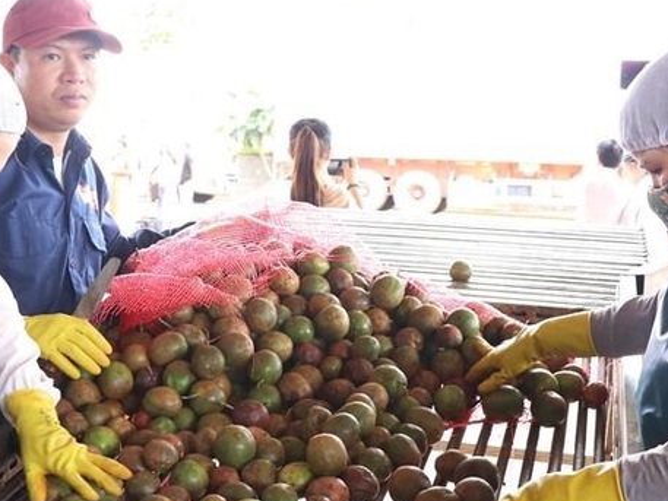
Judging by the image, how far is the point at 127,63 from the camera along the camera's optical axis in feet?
50.3

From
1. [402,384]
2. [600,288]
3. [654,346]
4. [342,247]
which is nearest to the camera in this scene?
[654,346]

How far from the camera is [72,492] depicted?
6.84 ft

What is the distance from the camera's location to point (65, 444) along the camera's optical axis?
2105 mm

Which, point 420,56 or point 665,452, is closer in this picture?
point 665,452

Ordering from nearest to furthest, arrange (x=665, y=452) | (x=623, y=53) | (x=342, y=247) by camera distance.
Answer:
(x=665, y=452) < (x=342, y=247) < (x=623, y=53)

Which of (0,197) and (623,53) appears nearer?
(0,197)

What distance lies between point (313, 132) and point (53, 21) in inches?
112

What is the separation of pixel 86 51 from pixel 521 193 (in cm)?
950

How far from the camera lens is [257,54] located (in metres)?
14.5

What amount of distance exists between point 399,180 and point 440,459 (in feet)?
32.4

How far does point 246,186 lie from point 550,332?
924cm

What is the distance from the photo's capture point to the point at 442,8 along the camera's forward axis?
13179 mm

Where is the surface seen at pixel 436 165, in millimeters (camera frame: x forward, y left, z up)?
(12284, -1126, 942)

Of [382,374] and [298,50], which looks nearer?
[382,374]

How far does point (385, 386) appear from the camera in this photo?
266 centimetres

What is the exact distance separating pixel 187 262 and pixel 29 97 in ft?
2.09

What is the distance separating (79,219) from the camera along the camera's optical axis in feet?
10.0

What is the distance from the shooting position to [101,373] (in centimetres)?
253

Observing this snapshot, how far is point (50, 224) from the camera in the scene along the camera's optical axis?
2916 mm

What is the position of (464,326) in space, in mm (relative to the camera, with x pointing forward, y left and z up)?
(2949, -346, -205)

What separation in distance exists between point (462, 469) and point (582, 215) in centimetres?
526

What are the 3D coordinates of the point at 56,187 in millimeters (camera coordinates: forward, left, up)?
(2962, 776, 177)
